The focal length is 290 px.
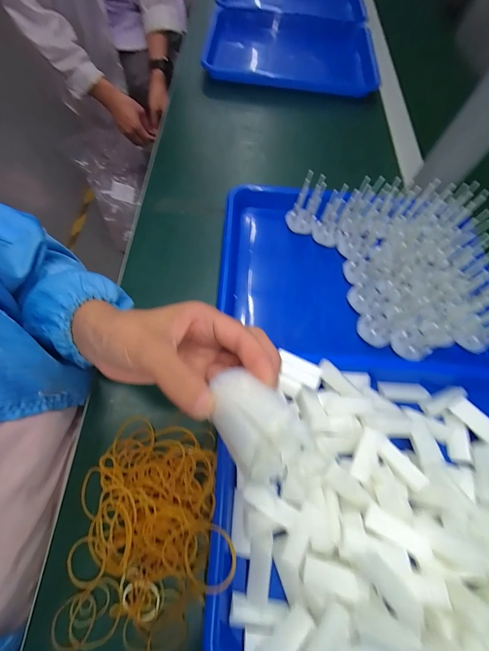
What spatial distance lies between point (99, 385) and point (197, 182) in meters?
0.342

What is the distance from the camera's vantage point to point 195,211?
407 millimetres

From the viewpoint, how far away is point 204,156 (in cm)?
45.7

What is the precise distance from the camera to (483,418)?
11.75 inches

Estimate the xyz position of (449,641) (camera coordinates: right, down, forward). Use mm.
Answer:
(135, 209, 212)

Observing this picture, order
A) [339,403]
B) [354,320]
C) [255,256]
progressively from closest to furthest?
[339,403]
[354,320]
[255,256]

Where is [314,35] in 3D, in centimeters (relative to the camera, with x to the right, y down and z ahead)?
(15.4, -65.2, 64.0)

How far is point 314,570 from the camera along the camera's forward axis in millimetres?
234

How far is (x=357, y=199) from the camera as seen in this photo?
368 mm

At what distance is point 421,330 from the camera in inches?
13.48

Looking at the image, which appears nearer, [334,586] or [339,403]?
[334,586]

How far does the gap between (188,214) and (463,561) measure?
446 mm

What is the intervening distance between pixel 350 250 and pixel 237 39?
655 mm

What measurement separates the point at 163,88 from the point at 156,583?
3.429 ft

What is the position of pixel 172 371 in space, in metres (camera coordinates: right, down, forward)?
(-0.044, 0.027, 0.176)

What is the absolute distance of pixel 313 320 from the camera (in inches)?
15.41

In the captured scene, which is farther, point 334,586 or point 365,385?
point 365,385

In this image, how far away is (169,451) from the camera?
0.283 m

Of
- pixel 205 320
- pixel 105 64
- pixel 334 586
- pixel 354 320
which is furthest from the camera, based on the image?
pixel 105 64

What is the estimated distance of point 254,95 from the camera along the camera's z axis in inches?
21.71

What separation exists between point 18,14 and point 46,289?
2.602 ft

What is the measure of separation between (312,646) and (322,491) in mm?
96
